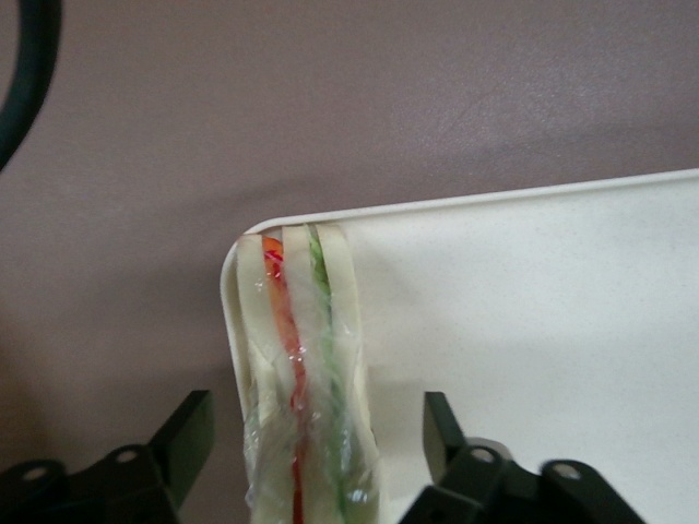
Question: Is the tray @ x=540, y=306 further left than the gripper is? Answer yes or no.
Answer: No

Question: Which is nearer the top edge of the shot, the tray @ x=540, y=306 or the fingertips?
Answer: The tray @ x=540, y=306 is nearer the top of the shot than the fingertips.

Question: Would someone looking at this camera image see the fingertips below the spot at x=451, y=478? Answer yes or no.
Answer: No.

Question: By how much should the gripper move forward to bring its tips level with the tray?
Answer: 3.8 cm forward.

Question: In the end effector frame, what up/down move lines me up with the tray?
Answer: Shift 2.8 cm up to line up.

